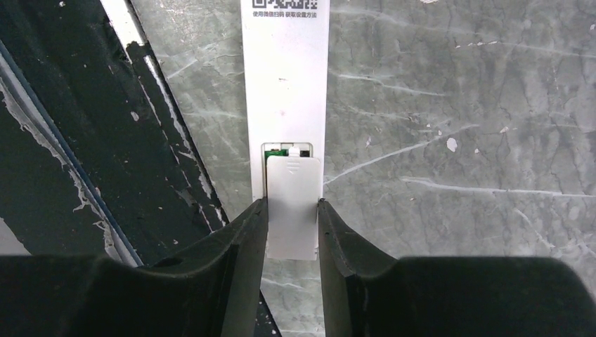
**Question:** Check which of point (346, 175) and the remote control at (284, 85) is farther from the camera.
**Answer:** Point (346, 175).

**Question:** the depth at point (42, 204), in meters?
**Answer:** 0.165 m.

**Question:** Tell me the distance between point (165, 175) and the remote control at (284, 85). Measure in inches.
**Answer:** 3.4 in.

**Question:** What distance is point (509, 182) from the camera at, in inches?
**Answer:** 7.0 in.

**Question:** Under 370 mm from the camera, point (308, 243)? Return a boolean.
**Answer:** True

